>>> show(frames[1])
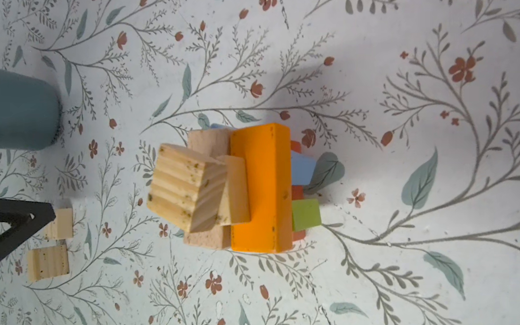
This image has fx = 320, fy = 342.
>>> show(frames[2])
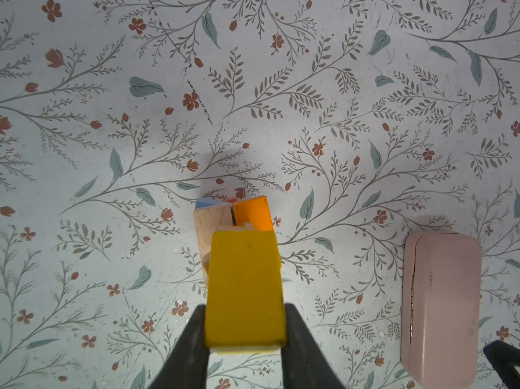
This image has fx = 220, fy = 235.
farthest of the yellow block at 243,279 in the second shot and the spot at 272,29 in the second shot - The spot at 272,29 in the second shot
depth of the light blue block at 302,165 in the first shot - 7.1 inches
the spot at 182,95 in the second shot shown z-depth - 8.5 inches
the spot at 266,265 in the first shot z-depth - 8.8 inches
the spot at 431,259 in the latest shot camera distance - 9.7 inches
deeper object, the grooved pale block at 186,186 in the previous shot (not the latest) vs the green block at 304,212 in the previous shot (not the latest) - The green block
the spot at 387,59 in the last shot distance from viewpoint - 10.0 inches
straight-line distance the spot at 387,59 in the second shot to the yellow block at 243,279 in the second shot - 11.2 inches
